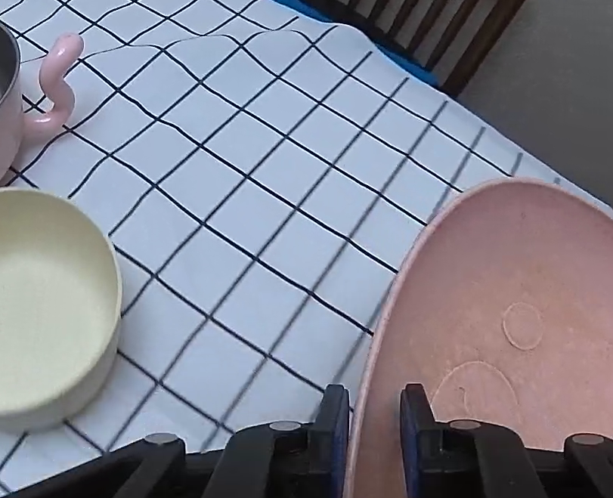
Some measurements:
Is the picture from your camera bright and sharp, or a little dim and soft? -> A little dim and soft
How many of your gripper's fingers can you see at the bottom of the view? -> I can see two gripper fingers.
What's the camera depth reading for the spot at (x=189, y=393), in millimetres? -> 276 mm
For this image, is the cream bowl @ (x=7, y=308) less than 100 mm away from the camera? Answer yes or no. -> No
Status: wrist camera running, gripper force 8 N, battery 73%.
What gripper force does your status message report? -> The reported gripper force is 8 N.
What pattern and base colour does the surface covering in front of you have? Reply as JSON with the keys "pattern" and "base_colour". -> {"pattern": "grid of dark lines", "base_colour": "white"}
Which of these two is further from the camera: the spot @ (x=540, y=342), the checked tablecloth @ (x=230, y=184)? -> The checked tablecloth
